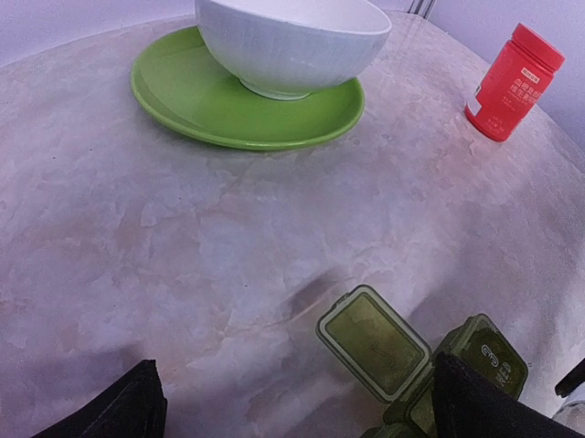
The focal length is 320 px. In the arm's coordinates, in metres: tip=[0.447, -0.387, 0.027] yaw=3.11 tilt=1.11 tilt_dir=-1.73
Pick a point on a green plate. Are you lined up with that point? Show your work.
Green plate: at (181, 86)
Where the gripper would land if it went straight down: (286, 385)
Error right in the picture ≈ -0.068 m
Error up in the picture ≈ 0.160 m
Picture right, in the arm's axes = (cos(yaw), sin(yaw)) = (cos(3.11), sin(3.11)) = (-1.000, 0.032)
Picture up, in the arm's axes = (-sin(yaw), cos(yaw)) = (-0.032, -1.000)
Move = error right × picture right + error up × picture up = -0.068 × (-1.000, 0.032) + 0.160 × (-0.032, -1.000) = (0.063, -0.162) m
Goal = tip + move = (0.447, -0.387) + (0.063, -0.162) = (0.510, -0.549) m
Distance to move = √(0.063² + (-0.162)²) = 0.174 m
Lined up (within 0.02 m)? 0.174 ≥ 0.02, so no
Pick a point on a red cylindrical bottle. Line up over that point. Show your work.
Red cylindrical bottle: at (525, 67)
Where the gripper would land if it went straight down: (286, 385)
Error right in the picture ≈ 0.183 m
Error up in the picture ≈ 0.197 m
Picture right, in the arm's axes = (cos(yaw), sin(yaw)) = (cos(3.11), sin(3.11)) = (-1.000, 0.032)
Picture up, in the arm's axes = (-sin(yaw), cos(yaw)) = (-0.032, -1.000)
Move = error right × picture right + error up × picture up = 0.183 × (-1.000, 0.032) + 0.197 × (-0.032, -1.000) = (-0.189, -0.191) m
Goal = tip + move = (0.447, -0.387) + (-0.189, -0.191) = (0.258, -0.578) m
Distance to move = √((-0.189)² + (-0.191)²) = 0.269 m
Lined up before moving (within 0.02 m)? 0.269 ≥ 0.02, so no
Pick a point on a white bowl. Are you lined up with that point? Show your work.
White bowl: at (289, 49)
Where the gripper would land if it went straight down: (286, 385)
Error right in the picture ≈ -0.010 m
Error up in the picture ≈ 0.131 m
Picture right, in the arm's axes = (cos(yaw), sin(yaw)) = (cos(3.11), sin(3.11)) = (-1.000, 0.032)
Picture up, in the arm's axes = (-sin(yaw), cos(yaw)) = (-0.032, -1.000)
Move = error right × picture right + error up × picture up = -0.010 × (-1.000, 0.032) + 0.131 × (-0.032, -1.000) = (0.006, -0.131) m
Goal = tip + move = (0.447, -0.387) + (0.006, -0.131) = (0.453, -0.518) m
Distance to move = √(0.006² + (-0.131)²) = 0.131 m
Lined up (within 0.02 m)? 0.131 ≥ 0.02, so no
